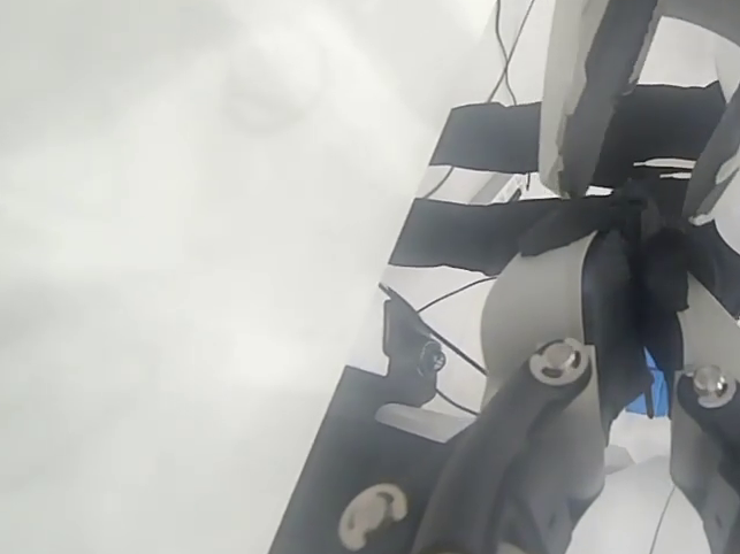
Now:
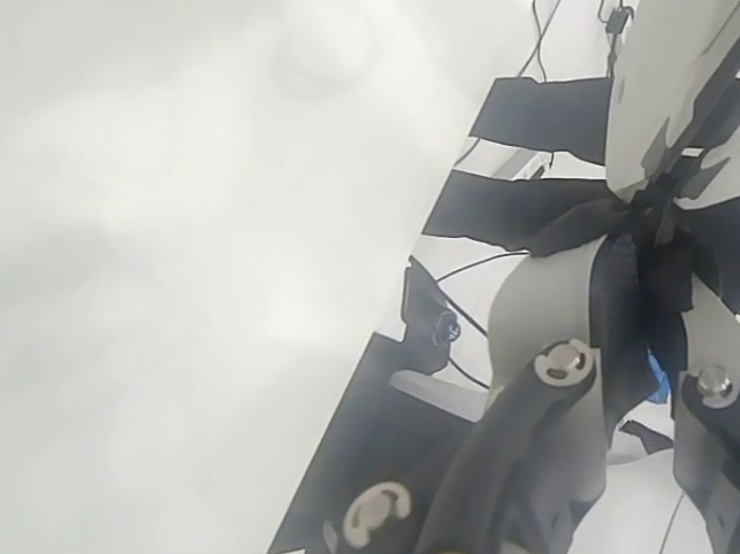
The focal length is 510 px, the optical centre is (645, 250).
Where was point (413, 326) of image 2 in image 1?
[397, 360]
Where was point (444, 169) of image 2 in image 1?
[407, 197]
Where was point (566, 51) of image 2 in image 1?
[533, 75]
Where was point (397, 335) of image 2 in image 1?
[379, 369]
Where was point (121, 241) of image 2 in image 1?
[76, 287]
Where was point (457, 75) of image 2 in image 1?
[414, 103]
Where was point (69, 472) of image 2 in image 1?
[35, 523]
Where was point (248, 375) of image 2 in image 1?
[217, 413]
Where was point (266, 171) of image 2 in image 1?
[223, 208]
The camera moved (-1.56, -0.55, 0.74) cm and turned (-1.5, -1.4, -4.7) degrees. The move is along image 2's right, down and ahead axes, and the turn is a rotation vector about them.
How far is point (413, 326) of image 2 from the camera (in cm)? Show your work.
Same point in image 1: (397, 360)
Lens distortion: small
Without the rotation = (397, 360) rotated by (1.5, 1.4, 4.7) degrees = (406, 325)
Shift in x = 406 - 413 = -7 px, too small to triangulate
Depth: about 85.5 cm
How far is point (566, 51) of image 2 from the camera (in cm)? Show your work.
Same point in image 1: (533, 75)
Lens distortion: small
Without the rotation = (533, 75) rotated by (1.5, 1.4, 4.7) degrees = (560, 53)
Shift in x = 560 - 566 = -6 px, too small to triangulate
Depth: about 190.9 cm
